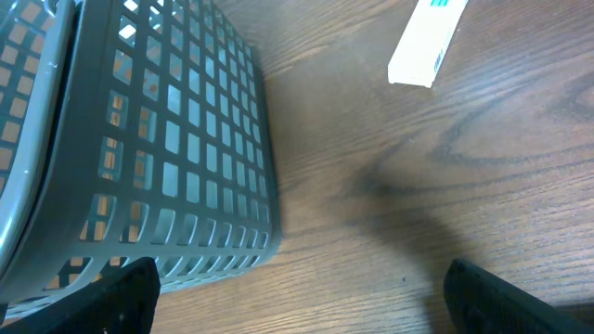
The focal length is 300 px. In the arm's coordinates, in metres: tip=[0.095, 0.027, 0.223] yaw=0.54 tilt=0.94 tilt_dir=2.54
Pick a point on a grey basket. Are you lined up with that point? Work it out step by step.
Grey basket: at (149, 175)
Spot straight below the gripper: (417, 280)
Offset right in the picture ≈ -0.124 m
Offset up in the picture ≈ 0.060 m
Picture right, in the arm's axes = (cos(yaw), sin(yaw)) = (cos(0.54), sin(0.54)) = (0.858, 0.514)
Picture up, in the arm's axes = (-sin(yaw), cos(yaw)) = (-0.514, 0.858)
Move = offset right × picture right + offset up × picture up = -0.124 × (0.858, 0.514) + 0.060 × (-0.514, 0.858) = (-0.137, -0.012) m
Goal = tip + move = (0.095, 0.027) + (-0.137, -0.012) = (-0.042, 0.015) m
Distance to move = √((-0.137)² + (-0.012)²) = 0.138 m
Lined up (within 0.02 m)? 0.138 ≥ 0.02, so no
